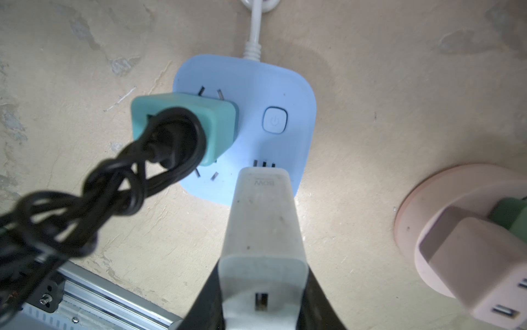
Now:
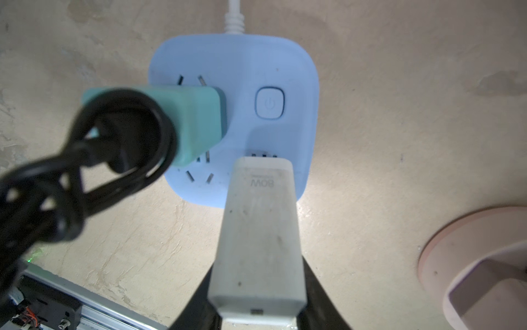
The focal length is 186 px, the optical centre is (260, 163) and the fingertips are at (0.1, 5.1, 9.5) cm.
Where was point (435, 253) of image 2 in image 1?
[408, 210]
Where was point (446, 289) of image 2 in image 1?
[417, 240]
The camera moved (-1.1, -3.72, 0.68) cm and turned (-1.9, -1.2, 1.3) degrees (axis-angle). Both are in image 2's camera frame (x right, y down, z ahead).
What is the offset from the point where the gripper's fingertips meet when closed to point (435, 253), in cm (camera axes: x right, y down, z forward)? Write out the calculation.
Match in image 1: (408, 210)
Lens distortion: small
Corrected for the turn = (408, 210) rotated by (1.9, 1.2, -1.3) degrees = (414, 201)
Shift in y = 201 - 253 = -52 px
Pixels from centre = 201 - 163 = 38 px
Depth = (focal length * move down - pixels from centre * move ahead) / shift = (186 * (-3.72) - 38 * 0.68) / (-52) = (-691.92 - 25.84) / (-52) = -717.76 / (-52) = 13.8 cm
Right of the camera ~ 13.1 cm
Down from the camera ~ 6.3 cm
Offset = (right, down, depth) - fingertips = (13.1, 6.3, 13.8) - (0.1, 5.1, 9.5) = (13.0, 1.2, 4.3) cm
Between the fingers? no
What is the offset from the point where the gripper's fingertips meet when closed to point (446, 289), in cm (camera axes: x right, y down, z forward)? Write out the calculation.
Match in image 1: (417, 240)
Lens distortion: small
Corrected for the turn = (417, 240) rotated by (1.9, 1.2, -1.3) degrees = (423, 231)
Shift in y = 231 - 289 = -58 px
Pixels from centre = 231 - 163 = 68 px
Depth = (focal length * move down - pixels from centre * move ahead) / shift = (186 * (-3.72) - 68 * 0.68) / (-58) = (-691.92 - 46.24) / (-58) = -738.16 / (-58) = 12.7 cm
Right of the camera ~ 12.8 cm
Down from the camera ~ 8.0 cm
Offset = (right, down, depth) - fingertips = (12.8, 8.0, 12.7) - (0.1, 5.1, 9.5) = (12.7, 2.9, 3.2) cm
Between the fingers? no
